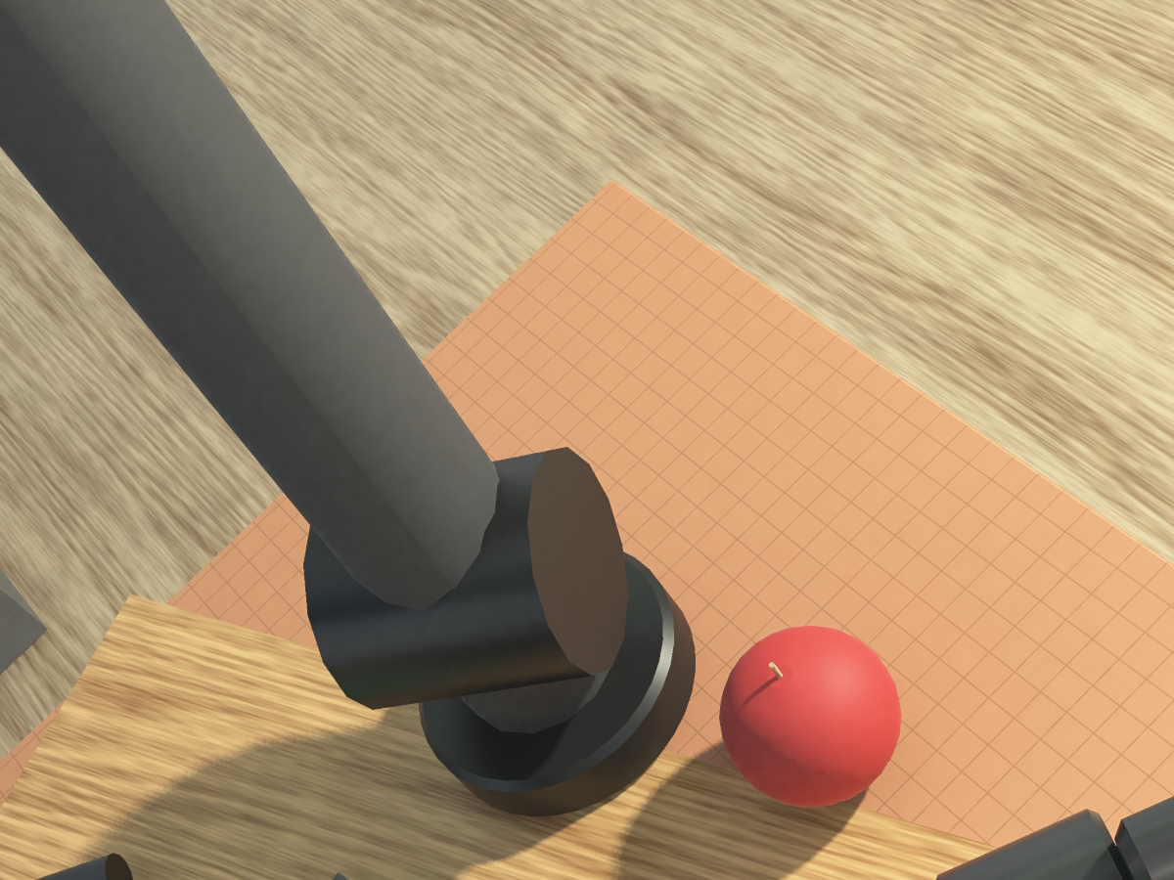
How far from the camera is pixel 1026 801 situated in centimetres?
103.9

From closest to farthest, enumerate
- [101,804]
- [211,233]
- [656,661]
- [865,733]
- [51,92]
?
1. [51,92]
2. [211,233]
3. [865,733]
4. [656,661]
5. [101,804]

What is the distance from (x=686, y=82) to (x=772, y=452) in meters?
1.174

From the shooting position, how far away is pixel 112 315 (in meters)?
2.515

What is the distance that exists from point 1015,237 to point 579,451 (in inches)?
34.22

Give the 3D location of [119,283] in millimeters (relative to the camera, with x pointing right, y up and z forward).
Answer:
(-183, 61, 921)

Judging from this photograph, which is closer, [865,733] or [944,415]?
[865,733]

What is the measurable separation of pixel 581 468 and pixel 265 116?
5.195ft

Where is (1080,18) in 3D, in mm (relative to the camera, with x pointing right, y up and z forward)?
(451, 386, 2150)

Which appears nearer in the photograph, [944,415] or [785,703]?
[785,703]

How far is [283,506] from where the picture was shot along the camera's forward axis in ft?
4.420

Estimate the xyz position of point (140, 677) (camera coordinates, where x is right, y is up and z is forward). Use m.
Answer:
(-0.250, -0.133, 1.319)

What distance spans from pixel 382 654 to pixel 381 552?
6.5 centimetres

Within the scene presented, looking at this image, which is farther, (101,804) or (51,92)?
(101,804)

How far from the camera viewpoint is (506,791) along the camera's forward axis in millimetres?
1125

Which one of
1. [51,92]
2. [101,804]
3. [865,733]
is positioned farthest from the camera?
[101,804]

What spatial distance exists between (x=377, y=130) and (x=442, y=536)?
1.527 meters

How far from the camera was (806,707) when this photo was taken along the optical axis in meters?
1.029

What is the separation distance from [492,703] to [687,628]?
0.110 m

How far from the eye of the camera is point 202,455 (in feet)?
7.637

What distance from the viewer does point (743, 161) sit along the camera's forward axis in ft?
7.328

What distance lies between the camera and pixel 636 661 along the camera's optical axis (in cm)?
113.0

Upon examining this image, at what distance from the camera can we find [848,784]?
40.96 inches
